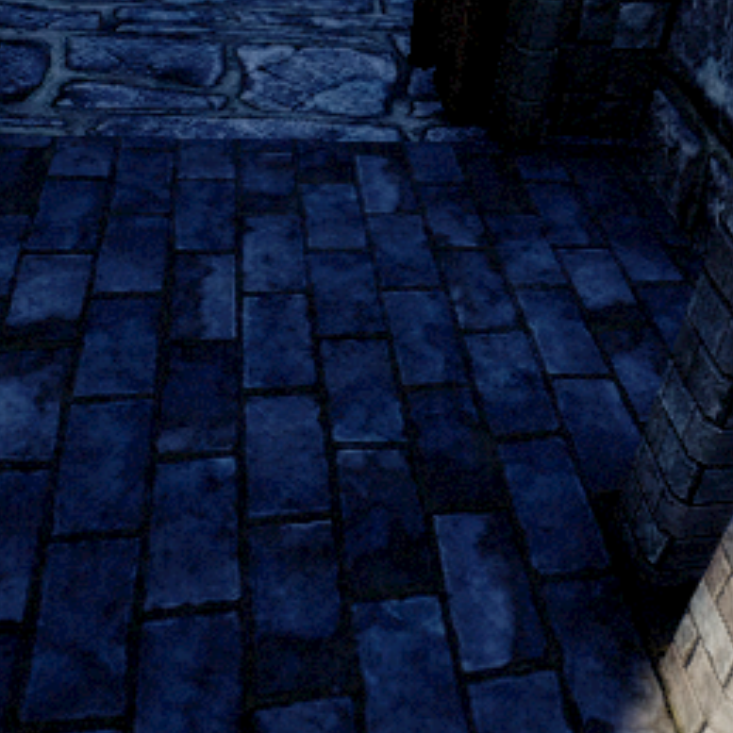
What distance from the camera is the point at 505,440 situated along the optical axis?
2.12 m

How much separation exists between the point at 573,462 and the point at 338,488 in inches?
21.3

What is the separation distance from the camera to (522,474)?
2.05m

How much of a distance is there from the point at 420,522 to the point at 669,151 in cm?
167

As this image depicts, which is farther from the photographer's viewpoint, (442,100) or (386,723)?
(442,100)

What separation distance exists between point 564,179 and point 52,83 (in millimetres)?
1827

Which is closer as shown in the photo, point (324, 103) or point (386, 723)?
point (386, 723)

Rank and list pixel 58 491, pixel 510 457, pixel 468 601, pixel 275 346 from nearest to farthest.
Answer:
pixel 468 601, pixel 58 491, pixel 510 457, pixel 275 346

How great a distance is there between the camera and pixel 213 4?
153 inches

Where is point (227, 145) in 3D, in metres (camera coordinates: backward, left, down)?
(-3.02, 0.45, -0.75)

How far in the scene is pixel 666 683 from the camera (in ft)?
5.58

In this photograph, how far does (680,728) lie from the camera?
64.6 inches

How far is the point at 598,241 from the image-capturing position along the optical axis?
108 inches

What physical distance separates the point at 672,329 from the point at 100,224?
1.64m

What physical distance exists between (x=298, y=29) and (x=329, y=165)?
1111mm

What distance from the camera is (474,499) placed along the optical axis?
1.99 m

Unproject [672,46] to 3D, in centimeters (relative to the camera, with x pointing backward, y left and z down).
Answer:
(-282, -102, -107)

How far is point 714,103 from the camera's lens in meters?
2.58

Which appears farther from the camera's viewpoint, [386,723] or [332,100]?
[332,100]

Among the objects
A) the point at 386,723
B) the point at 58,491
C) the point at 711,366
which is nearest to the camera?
the point at 711,366

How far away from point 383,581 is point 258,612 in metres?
0.24

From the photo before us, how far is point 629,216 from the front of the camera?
2876mm

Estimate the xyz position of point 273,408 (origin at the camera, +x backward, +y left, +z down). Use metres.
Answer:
(-2.15, 0.20, 0.09)
